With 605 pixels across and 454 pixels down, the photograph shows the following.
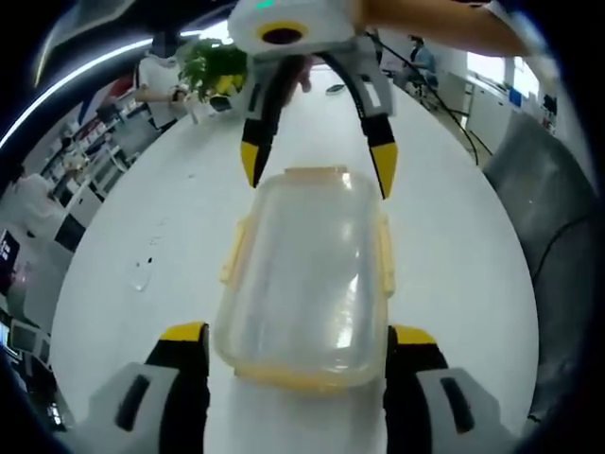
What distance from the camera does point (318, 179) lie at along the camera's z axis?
17.8cm

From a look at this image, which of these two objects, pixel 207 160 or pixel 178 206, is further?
pixel 207 160

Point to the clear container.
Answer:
(303, 273)

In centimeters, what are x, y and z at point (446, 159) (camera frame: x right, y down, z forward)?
(27.7, -14.0, 27.7)

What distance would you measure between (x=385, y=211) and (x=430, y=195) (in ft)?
0.273

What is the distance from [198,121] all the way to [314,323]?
0.886 meters

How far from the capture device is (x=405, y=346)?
0.242 ft

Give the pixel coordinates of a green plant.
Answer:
(216, 63)

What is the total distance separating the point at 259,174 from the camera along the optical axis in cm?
17.9

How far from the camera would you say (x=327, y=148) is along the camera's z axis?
340 millimetres

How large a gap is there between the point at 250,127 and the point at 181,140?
0.649 meters

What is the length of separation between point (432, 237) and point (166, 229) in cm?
40.1

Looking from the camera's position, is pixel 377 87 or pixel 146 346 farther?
pixel 146 346

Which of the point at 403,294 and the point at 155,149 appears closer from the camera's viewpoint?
the point at 403,294

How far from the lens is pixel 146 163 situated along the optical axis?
572mm

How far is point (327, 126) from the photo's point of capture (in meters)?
0.399

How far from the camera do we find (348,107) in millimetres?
465

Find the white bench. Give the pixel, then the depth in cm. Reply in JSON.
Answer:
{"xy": [141, 227], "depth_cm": 32.1}

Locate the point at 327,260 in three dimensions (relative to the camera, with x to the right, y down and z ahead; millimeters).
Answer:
(22, 20, 153)

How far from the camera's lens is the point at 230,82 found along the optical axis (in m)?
0.404
